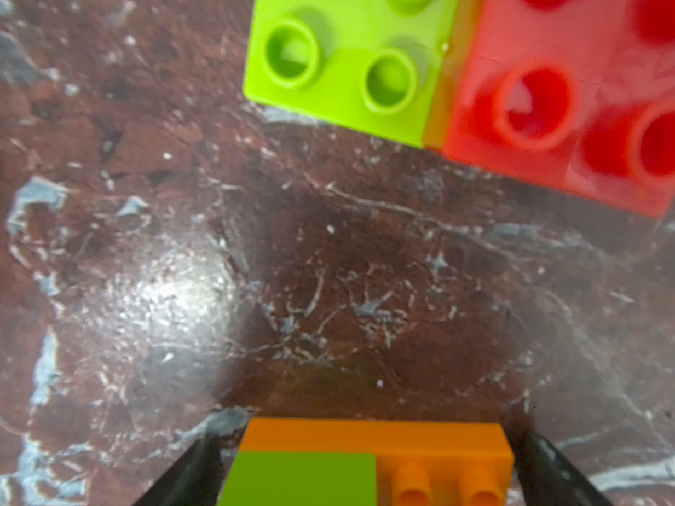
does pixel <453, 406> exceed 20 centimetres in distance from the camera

no

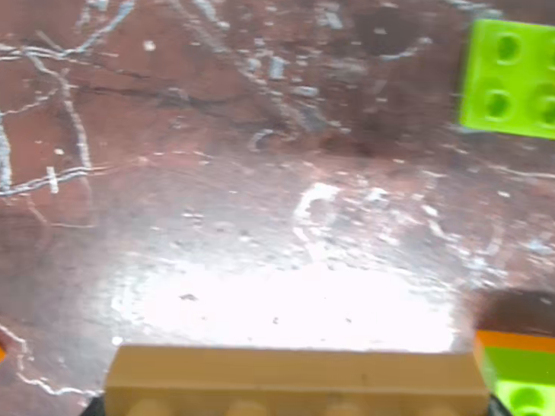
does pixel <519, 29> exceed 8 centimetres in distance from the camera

yes

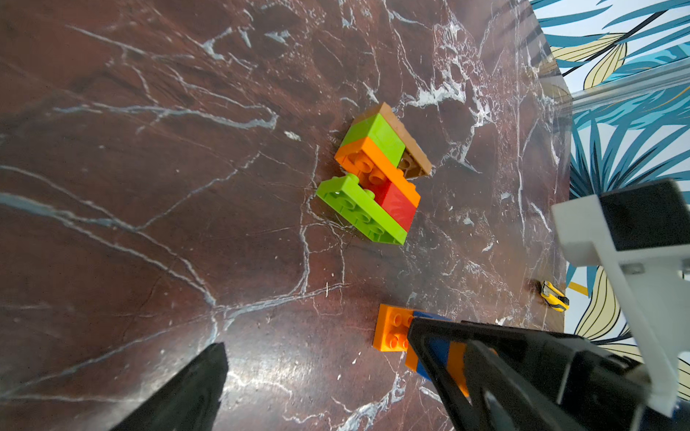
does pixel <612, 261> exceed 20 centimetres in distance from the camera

no

